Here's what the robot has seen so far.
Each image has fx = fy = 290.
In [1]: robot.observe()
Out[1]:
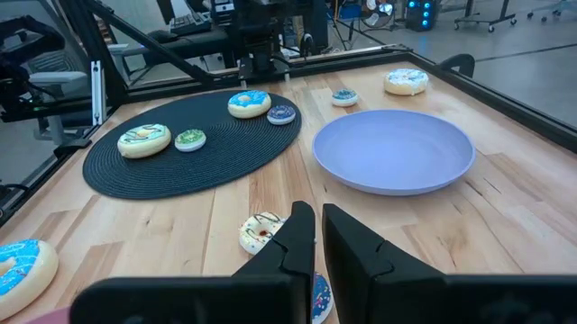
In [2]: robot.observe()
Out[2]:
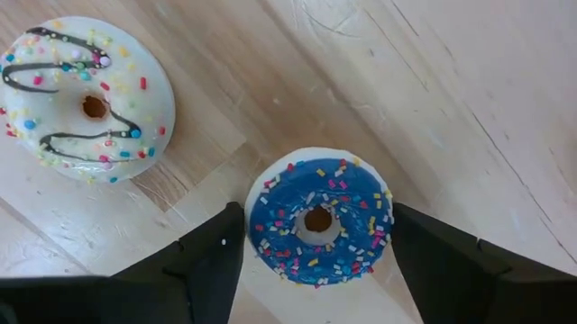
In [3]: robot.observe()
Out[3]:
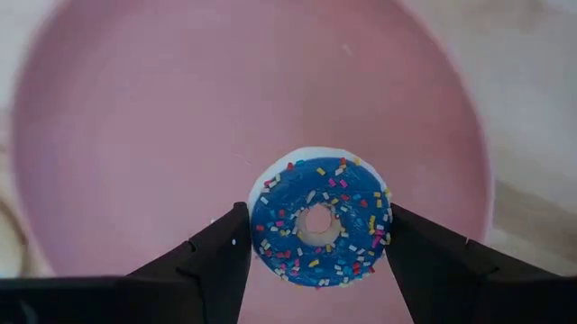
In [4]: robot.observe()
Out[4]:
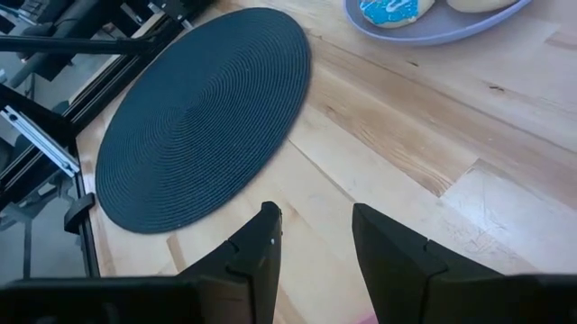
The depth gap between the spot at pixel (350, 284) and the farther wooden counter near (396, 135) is four centimetres.
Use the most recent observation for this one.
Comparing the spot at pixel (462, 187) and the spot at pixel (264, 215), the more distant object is the spot at pixel (462, 187).
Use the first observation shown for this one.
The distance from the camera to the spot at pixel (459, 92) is fifty-five centimetres.
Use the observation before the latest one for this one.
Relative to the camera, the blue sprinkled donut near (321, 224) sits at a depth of ten centimetres.
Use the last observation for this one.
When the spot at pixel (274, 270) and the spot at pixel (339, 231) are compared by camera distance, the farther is the spot at pixel (339, 231).
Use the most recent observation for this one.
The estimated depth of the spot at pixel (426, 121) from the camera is twenty-five centimetres.
